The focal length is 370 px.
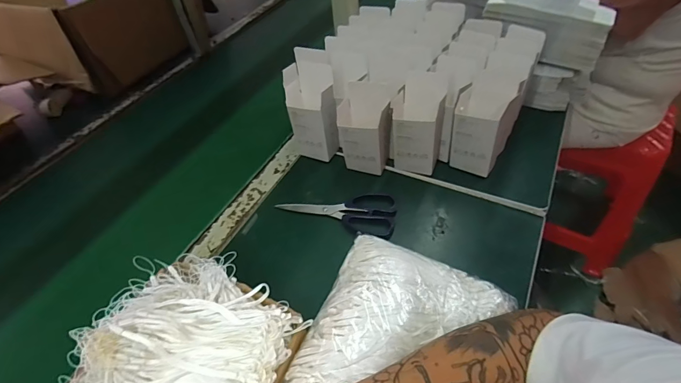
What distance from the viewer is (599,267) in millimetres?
1200

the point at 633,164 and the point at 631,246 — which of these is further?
the point at 631,246

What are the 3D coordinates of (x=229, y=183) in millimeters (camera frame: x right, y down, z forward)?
(-214, -15, 711)

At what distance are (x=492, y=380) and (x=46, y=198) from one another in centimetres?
76.0

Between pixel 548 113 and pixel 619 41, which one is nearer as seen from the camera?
pixel 548 113

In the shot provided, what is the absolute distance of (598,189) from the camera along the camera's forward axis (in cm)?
144.8

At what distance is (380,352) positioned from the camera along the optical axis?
37.1cm

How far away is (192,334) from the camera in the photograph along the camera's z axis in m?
0.376

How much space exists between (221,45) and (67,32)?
0.344m

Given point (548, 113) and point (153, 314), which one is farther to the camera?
point (548, 113)

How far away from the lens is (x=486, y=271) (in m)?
0.488

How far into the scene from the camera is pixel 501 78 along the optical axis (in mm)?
520

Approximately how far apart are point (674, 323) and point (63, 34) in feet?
5.379

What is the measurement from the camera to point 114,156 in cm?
72.1

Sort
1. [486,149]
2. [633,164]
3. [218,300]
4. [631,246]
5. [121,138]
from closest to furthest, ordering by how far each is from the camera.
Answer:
1. [218,300]
2. [486,149]
3. [121,138]
4. [633,164]
5. [631,246]

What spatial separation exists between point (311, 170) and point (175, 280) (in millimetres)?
279

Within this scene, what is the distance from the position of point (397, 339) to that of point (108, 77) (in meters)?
0.820

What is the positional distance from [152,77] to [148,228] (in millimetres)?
438

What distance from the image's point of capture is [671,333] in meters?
1.019

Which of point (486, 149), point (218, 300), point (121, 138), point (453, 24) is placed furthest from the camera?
point (121, 138)

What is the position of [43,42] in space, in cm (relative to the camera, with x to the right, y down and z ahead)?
(-61.3, -30.8, 75.9)

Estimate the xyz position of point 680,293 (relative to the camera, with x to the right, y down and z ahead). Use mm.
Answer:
(949, 284, 1027)

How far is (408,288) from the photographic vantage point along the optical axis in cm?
42.6
